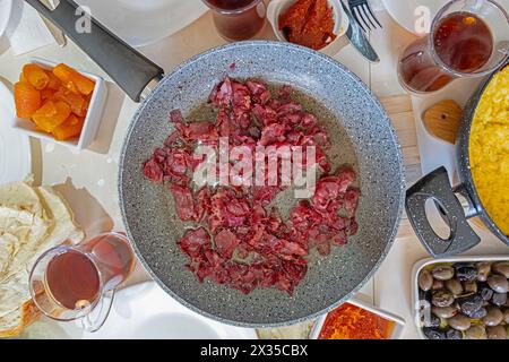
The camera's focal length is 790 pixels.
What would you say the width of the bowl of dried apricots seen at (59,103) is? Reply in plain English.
The physical width of the bowl of dried apricots seen at (59,103) comes out to 8.5 cm.
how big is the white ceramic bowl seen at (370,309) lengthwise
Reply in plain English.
Physically, the white ceramic bowl seen at (370,309) is about 8.3 cm in length.
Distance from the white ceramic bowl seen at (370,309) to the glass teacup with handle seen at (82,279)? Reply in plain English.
The actual distance between the glass teacup with handle seen at (82,279) and the white ceramic bowl seen at (370,309) is close to 27.0 cm.
